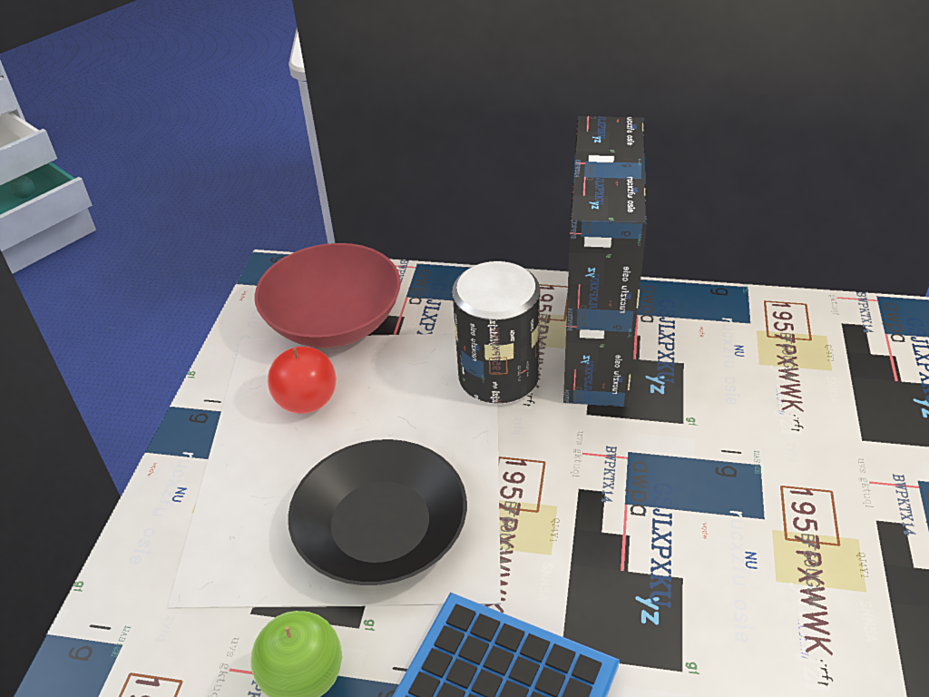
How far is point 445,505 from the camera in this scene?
2.442 feet

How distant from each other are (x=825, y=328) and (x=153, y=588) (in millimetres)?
641

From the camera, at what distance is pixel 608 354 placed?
31.04 inches

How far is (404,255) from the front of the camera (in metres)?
1.344

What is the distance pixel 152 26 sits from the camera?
3.045 metres

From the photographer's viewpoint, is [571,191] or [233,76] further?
[233,76]

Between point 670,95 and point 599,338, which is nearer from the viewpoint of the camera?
point 599,338

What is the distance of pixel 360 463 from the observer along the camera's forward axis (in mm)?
778

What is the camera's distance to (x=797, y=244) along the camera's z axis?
121.8 centimetres

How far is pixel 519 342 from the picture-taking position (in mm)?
787

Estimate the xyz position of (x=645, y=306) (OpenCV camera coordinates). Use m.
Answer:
(0.179, -0.042, 0.926)

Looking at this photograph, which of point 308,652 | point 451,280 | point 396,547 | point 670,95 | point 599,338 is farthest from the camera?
point 670,95

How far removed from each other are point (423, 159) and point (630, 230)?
1.901ft

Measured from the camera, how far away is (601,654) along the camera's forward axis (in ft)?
2.112

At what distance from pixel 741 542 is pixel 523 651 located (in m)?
0.199

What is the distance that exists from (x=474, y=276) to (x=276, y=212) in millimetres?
1545

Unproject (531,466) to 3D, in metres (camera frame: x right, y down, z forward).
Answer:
(0.056, 0.100, 0.786)
